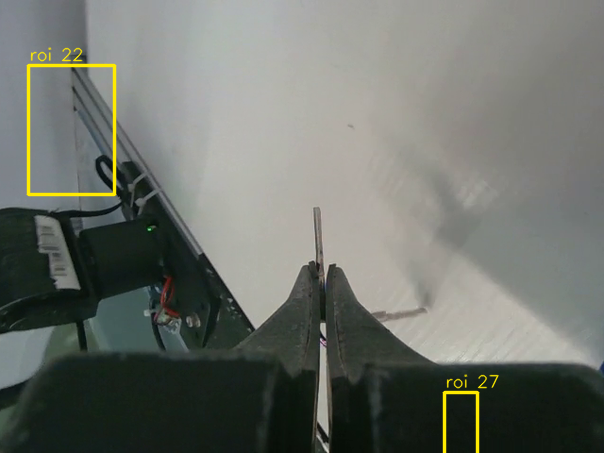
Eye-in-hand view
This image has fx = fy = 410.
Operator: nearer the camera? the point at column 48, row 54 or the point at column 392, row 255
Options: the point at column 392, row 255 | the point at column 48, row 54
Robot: the point at column 392, row 255
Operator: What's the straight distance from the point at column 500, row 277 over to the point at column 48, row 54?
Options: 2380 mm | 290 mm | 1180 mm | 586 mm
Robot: 586 mm
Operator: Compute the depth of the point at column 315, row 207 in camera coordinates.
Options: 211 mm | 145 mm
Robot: 211 mm
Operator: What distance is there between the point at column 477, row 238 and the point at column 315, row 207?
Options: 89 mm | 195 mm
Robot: 89 mm
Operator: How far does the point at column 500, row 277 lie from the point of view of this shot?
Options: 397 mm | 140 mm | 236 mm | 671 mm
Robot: 140 mm
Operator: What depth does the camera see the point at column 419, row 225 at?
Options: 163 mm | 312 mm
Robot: 163 mm
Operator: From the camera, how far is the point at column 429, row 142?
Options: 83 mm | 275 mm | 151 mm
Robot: 151 mm
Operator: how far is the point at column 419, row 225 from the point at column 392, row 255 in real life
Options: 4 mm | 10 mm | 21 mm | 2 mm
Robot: 21 mm
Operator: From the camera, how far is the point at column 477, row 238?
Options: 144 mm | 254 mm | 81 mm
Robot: 144 mm
